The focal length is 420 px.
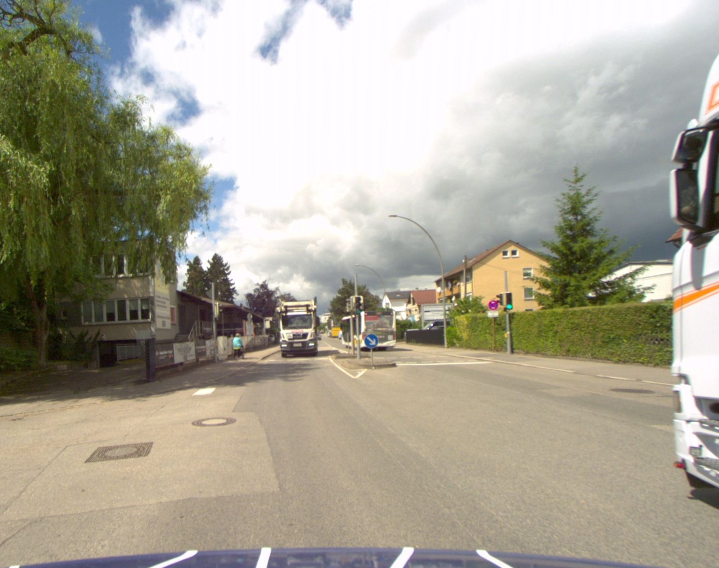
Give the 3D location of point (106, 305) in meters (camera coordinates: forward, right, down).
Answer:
(26.39, -17.64, 1.31)

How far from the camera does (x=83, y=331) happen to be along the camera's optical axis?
1021 inches

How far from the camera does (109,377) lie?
15.4 meters

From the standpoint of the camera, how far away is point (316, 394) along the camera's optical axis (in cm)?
1101

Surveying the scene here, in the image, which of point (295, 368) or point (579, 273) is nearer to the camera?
point (295, 368)

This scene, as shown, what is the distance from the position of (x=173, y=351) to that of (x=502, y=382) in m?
11.5

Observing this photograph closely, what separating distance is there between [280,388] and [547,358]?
13357 mm

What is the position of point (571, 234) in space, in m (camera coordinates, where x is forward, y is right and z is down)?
(25.43, 10.54, -2.32)

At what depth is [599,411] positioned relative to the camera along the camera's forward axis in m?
9.31

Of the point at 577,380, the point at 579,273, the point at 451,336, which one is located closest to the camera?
the point at 577,380

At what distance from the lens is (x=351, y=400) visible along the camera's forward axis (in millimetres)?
10288

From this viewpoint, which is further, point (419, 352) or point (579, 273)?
point (419, 352)

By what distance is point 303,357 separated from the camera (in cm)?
2753

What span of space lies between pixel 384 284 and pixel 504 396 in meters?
43.5

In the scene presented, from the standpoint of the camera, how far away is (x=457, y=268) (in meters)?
72.2

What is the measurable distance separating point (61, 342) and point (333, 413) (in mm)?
23605

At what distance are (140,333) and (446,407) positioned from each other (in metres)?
23.9

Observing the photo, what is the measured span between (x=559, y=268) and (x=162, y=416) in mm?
21753

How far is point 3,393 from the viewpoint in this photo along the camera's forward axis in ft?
38.3

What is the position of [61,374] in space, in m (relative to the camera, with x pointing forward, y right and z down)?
(16.58, -13.70, 4.04)

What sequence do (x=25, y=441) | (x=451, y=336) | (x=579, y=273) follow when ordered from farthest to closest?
1. (x=451, y=336)
2. (x=579, y=273)
3. (x=25, y=441)

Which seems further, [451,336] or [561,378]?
[451,336]

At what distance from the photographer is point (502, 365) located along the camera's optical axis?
1946cm
